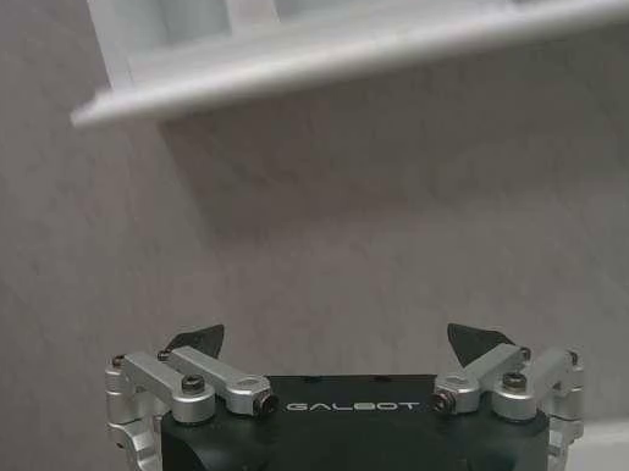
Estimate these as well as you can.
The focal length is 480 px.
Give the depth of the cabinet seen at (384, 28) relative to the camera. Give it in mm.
Roughly 296 millimeters.
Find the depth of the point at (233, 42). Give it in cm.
That's 31.4 centimeters.
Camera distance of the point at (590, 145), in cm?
The depth is 39.6 centimeters.
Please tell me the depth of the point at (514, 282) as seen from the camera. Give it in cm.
Its depth is about 43.6 centimeters.
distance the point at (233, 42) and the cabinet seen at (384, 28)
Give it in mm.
It comes to 99 millimeters.
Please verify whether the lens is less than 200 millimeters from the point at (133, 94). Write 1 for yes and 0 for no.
0
